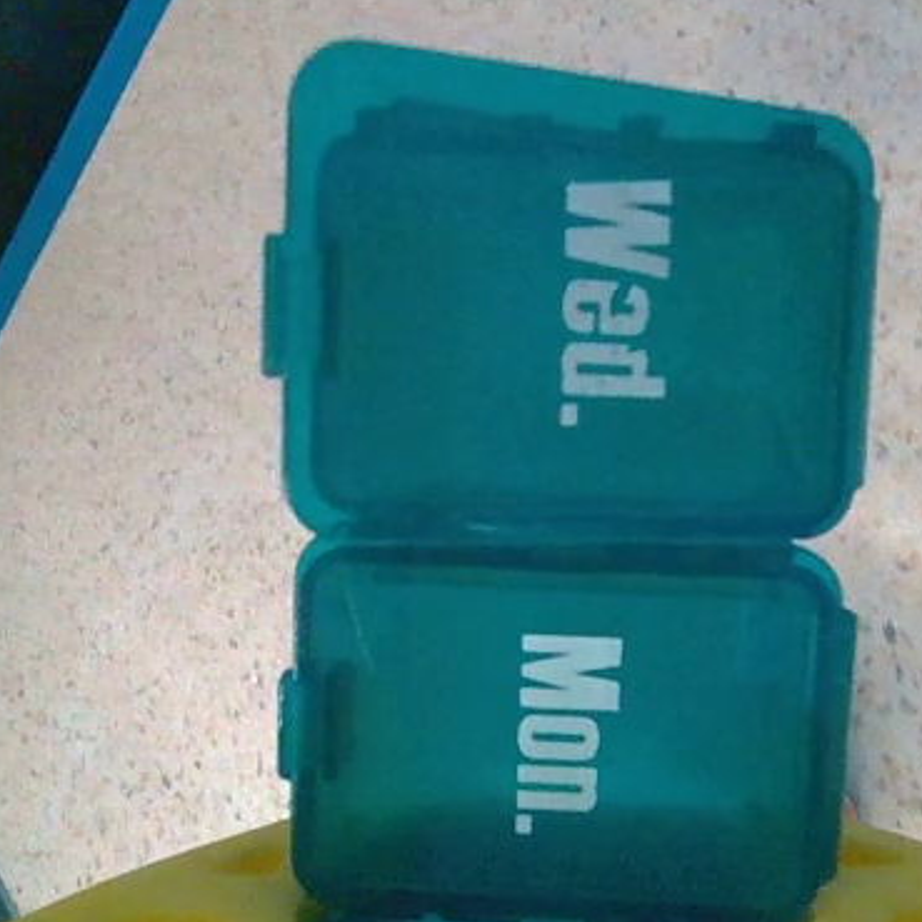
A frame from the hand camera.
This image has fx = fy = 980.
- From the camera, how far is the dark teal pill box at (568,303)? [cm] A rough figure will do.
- The camera is 7 centimetres from the dark teal pill box at (568,303).
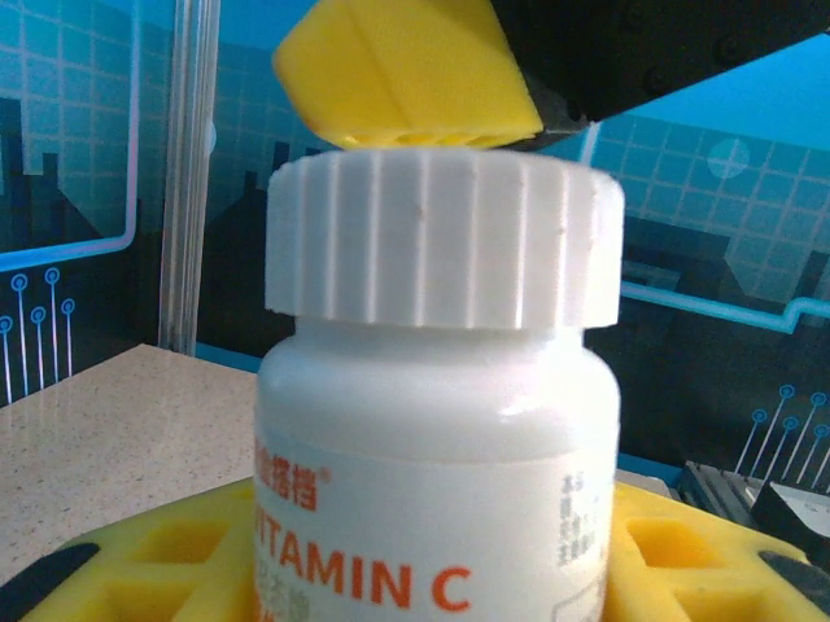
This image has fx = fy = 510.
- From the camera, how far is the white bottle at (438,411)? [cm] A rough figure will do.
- The camera is 4 centimetres from the white bottle at (438,411).
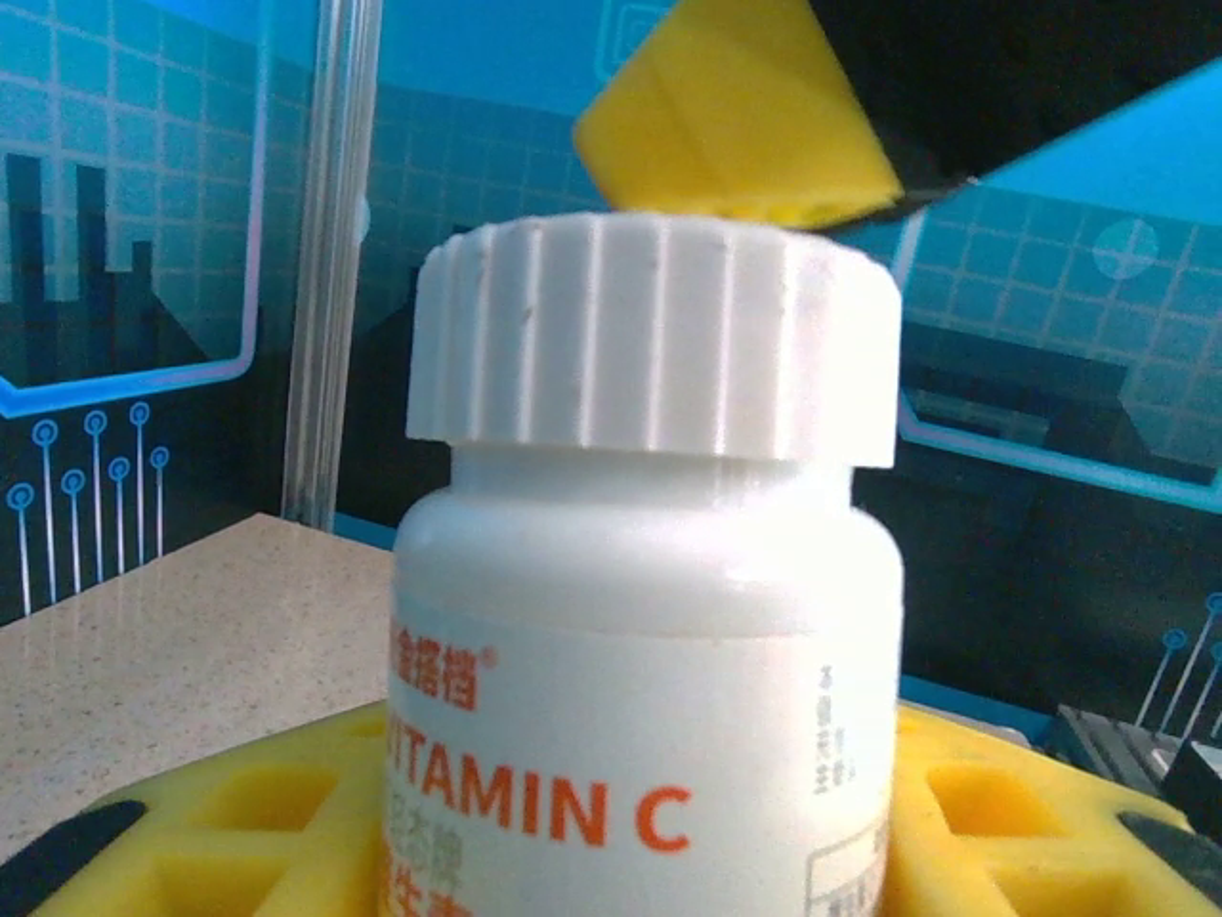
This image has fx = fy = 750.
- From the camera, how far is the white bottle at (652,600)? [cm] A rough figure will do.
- The camera is 4 centimetres from the white bottle at (652,600).
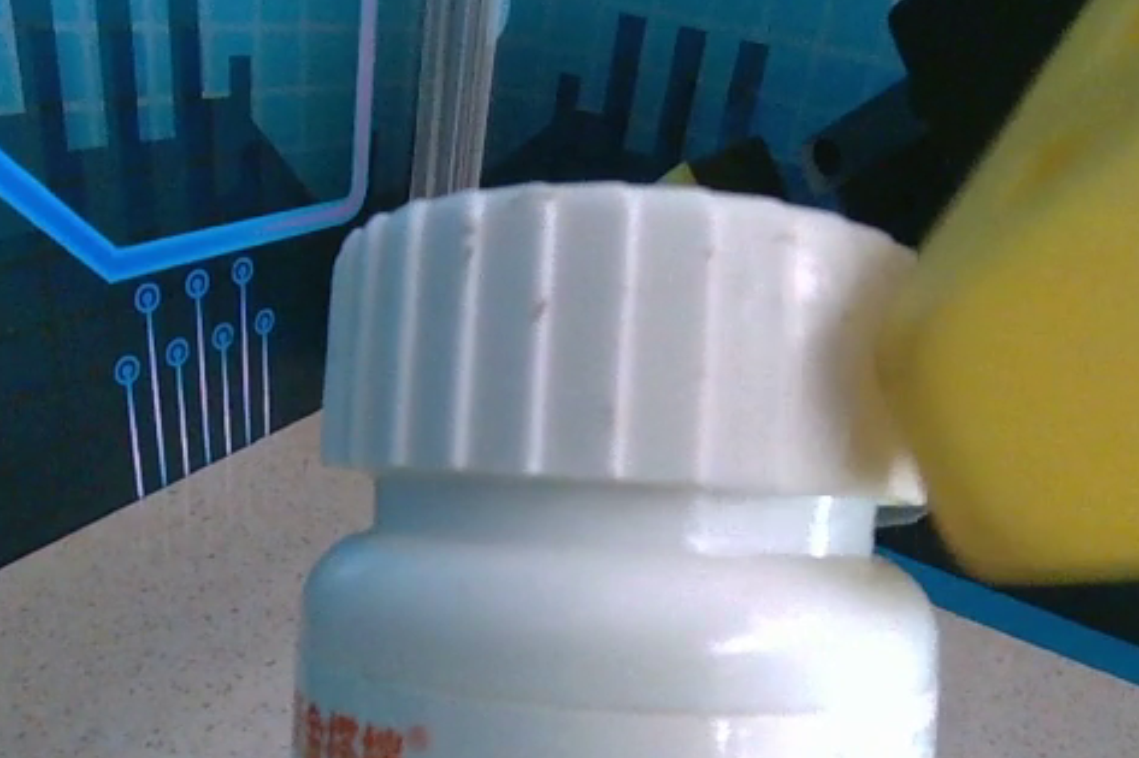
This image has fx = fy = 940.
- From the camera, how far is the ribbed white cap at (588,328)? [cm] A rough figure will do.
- The camera is 5 centimetres from the ribbed white cap at (588,328).
